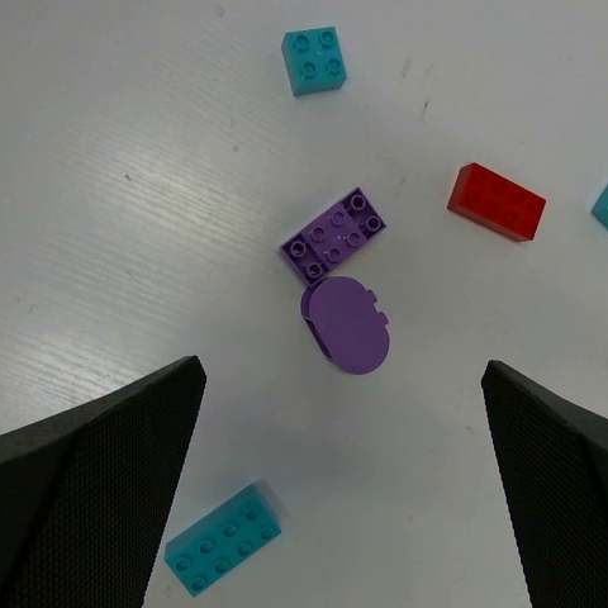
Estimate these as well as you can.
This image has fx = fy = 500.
How much does the wrist need to advance for the fingertips to be even with the teal square brick at (314, 60) (centimeters)? A rough figure will do. Number only.
Answer: 22
Exercise: find the lateral displacement from the fingertips to the red brick at (497, 200). Answer in centimeters. A rough figure will do. Number only. Use signs: + is left.
Answer: -10
tool tip to the purple studded brick at (333, 236), distance please
Answer in centimeters. A rough figure will do. Number only.
Answer: 17
Align with the teal square brick at (314, 60): left or right?
Answer: left
Is the gap between the fingertips and the rounded purple brick at (347, 324) smaller than 7 centimeters? True or false?
Answer: False.
